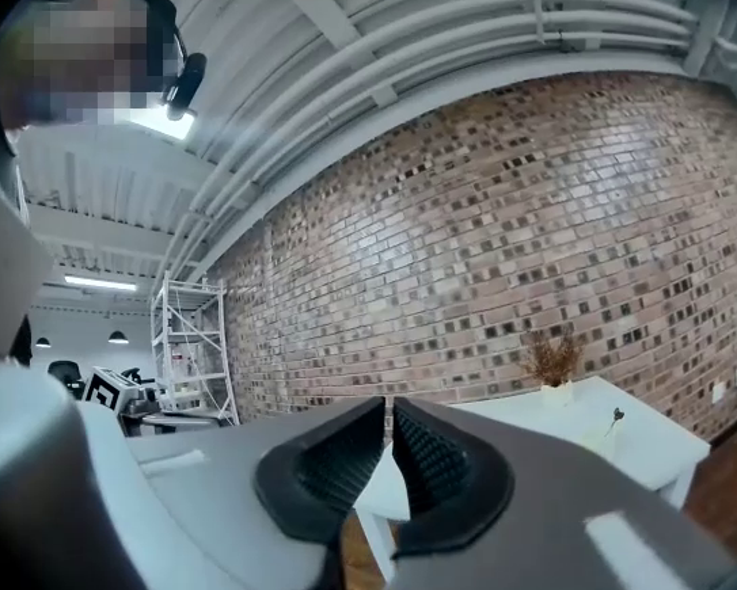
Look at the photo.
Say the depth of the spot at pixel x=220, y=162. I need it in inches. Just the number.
48.7
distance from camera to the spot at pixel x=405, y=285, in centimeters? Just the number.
96.5
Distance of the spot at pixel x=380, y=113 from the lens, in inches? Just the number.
45.8
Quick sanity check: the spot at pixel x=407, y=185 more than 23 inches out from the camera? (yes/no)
Yes
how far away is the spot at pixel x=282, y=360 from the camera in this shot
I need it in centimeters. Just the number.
138.1
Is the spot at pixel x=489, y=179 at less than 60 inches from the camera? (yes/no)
Yes
